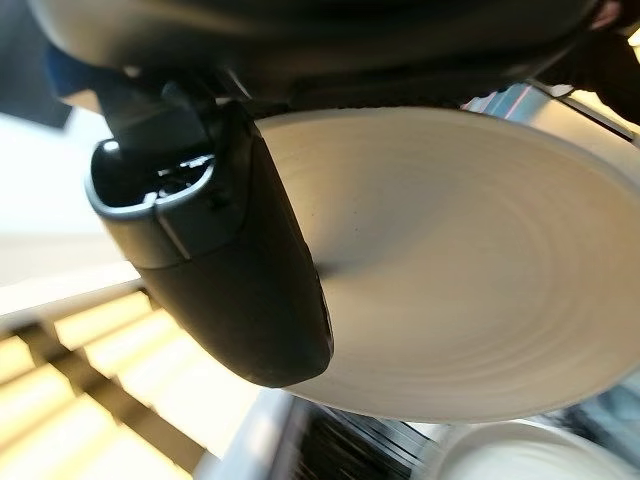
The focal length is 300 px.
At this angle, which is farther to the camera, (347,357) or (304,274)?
(347,357)

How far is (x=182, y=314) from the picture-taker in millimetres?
78

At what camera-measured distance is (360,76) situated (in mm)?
57

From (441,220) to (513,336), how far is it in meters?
0.076

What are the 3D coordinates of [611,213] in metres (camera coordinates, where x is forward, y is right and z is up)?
(0.094, 0.092, 0.011)

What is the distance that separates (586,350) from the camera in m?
0.128

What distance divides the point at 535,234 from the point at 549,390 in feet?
0.281

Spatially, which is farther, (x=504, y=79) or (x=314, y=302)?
(x=314, y=302)

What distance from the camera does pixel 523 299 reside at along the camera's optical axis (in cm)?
13.2

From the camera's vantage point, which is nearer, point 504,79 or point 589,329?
point 504,79

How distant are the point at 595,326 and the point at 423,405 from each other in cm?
10.5

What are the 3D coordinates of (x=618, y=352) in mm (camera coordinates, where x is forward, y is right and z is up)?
(119, 120, -42)

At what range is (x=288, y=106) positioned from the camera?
3.04 inches

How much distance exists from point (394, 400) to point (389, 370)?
24mm

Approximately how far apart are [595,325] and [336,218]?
114mm

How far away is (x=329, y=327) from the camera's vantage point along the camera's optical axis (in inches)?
4.32

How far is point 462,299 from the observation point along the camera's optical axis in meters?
0.142

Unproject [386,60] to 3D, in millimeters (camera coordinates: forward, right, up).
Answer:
(53, 12, 33)

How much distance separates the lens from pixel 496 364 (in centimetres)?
15.8

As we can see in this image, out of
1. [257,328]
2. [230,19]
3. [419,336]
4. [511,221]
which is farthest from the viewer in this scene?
[419,336]

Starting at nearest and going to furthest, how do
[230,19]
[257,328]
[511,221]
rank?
[230,19], [257,328], [511,221]

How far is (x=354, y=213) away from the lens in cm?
12.2

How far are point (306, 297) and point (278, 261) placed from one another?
1.8cm
